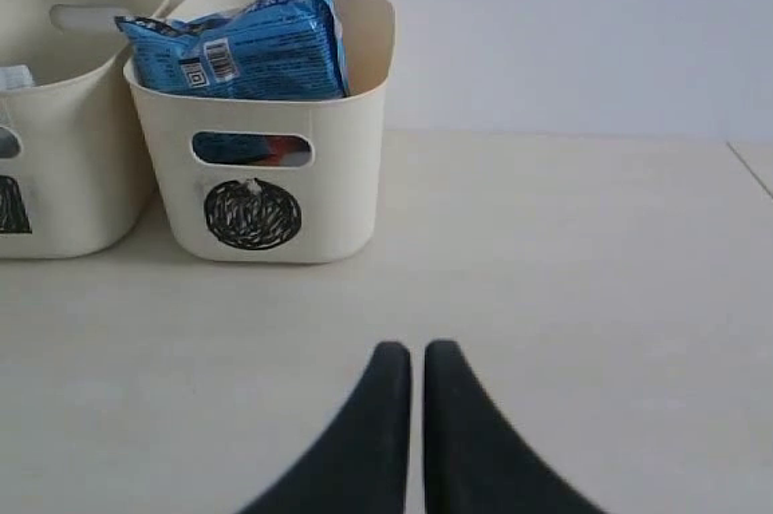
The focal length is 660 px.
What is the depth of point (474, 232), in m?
0.546
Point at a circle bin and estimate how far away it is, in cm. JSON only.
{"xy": [308, 212], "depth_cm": 46.5}
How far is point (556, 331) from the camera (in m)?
0.455
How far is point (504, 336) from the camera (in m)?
0.448
